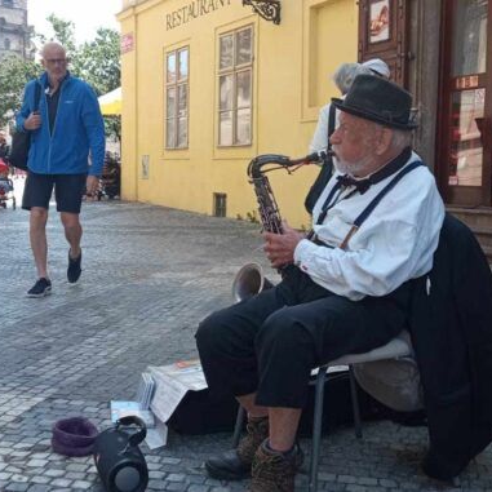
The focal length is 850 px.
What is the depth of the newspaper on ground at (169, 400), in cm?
347.1
